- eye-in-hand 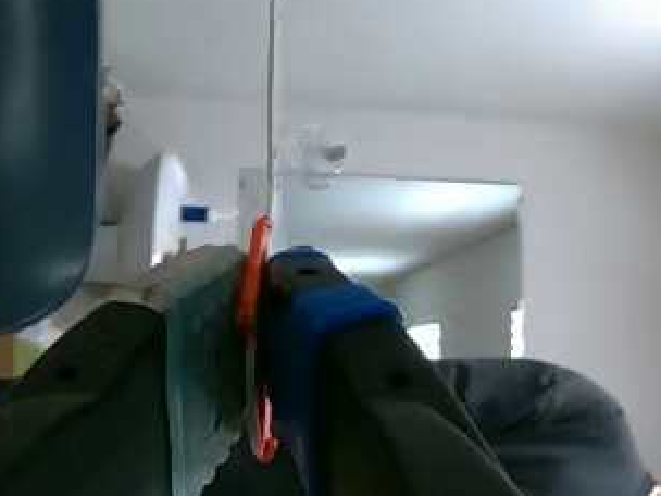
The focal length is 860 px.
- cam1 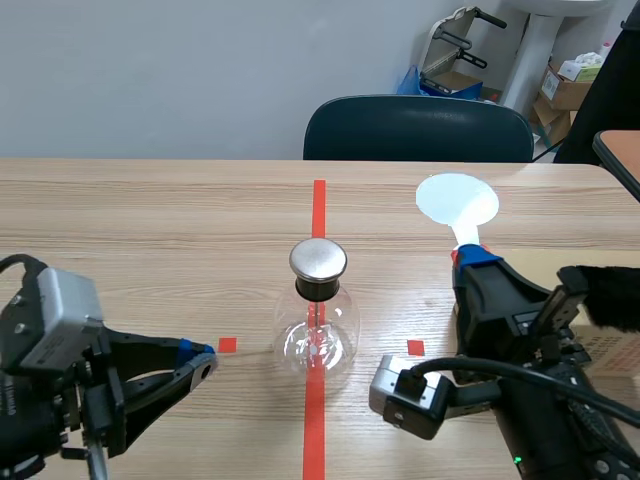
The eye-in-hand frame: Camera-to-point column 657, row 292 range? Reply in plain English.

The camera is separated from point column 657, row 292 by 9.5 ft.

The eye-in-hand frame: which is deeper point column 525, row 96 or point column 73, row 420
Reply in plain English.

When point column 525, row 96 and point column 73, row 420 are compared by camera distance, the farther is point column 525, row 96.

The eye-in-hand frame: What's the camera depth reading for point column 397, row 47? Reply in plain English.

The distance from the camera to point column 397, row 47 comes out to 8.0 ft.

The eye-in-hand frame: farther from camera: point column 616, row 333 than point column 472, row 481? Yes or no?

Yes

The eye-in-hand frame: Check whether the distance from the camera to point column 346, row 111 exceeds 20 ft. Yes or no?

No

